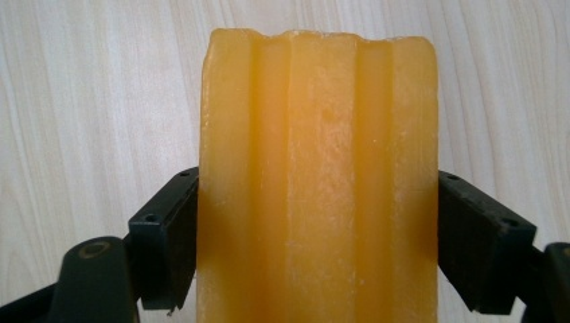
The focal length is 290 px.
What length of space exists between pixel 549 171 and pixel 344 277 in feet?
0.614

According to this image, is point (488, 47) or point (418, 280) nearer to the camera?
point (418, 280)

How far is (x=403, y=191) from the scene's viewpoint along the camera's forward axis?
7.7 centimetres

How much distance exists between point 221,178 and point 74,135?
0.511ft

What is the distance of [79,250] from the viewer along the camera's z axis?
0.062 meters

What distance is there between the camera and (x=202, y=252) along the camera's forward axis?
0.256 feet

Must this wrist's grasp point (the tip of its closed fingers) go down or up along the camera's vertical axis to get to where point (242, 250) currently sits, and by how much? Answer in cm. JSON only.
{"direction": "down", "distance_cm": 1.7}

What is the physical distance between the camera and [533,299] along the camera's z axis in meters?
0.062

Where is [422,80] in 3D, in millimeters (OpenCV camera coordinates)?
(37, -22, 78)

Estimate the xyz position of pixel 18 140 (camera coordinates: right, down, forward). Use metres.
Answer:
(-0.166, -0.013, 0.180)

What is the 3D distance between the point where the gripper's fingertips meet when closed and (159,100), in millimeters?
120

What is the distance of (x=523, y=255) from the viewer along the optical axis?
0.064 metres

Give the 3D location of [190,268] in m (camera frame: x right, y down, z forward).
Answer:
(-0.025, 0.029, 0.078)

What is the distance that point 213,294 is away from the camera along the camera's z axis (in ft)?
0.253

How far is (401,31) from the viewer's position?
0.602 feet

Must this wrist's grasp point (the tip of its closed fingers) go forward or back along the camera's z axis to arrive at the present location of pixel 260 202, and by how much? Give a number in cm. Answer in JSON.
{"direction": "back", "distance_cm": 3.4}

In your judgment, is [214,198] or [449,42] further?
[449,42]

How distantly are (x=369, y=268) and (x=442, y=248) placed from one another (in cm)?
2.3

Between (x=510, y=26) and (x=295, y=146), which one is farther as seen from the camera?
(x=510, y=26)

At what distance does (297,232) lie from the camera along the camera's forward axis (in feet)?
0.253

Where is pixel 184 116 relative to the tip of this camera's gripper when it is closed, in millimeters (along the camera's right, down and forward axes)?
(-71, -35, 70)

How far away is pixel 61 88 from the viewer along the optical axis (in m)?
0.181

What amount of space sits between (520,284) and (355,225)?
0.038 m

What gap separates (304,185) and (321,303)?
3.2cm

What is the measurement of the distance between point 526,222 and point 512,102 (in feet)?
0.520
